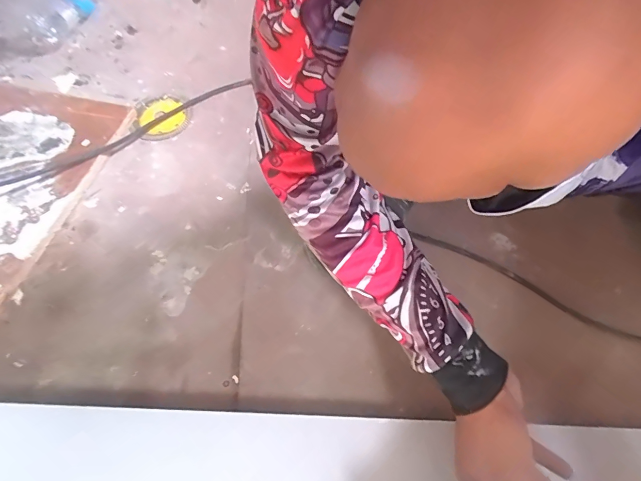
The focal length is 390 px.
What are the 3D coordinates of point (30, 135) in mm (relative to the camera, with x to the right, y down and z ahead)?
(-440, -159, 584)

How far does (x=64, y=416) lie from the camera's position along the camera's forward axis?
1.315 feet

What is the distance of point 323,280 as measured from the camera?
48.6 centimetres

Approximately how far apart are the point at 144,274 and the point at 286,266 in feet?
0.602

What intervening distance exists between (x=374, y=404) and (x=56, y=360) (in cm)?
36.9

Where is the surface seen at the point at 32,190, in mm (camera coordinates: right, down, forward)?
(-403, -69, 539)

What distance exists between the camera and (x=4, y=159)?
57.1cm

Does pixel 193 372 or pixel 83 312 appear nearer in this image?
pixel 193 372

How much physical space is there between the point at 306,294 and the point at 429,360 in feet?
0.653

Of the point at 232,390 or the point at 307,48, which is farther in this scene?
the point at 232,390

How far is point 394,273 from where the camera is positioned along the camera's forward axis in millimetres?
324

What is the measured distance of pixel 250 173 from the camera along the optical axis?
58.0cm

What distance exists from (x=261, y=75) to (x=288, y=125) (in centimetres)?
4.1

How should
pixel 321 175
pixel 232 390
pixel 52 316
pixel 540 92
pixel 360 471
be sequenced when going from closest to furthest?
pixel 540 92, pixel 321 175, pixel 360 471, pixel 232 390, pixel 52 316

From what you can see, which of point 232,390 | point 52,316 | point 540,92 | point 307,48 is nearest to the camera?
point 540,92

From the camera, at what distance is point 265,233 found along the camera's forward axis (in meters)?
0.530

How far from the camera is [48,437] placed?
40.9cm

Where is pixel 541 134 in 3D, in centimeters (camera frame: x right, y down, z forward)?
(7.3, -3.5, 12.8)

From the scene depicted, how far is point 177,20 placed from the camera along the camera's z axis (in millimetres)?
787

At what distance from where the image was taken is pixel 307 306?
474mm

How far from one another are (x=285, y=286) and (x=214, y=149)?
261 millimetres

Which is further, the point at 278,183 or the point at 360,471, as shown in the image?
the point at 360,471

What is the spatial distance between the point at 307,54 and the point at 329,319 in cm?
31.5
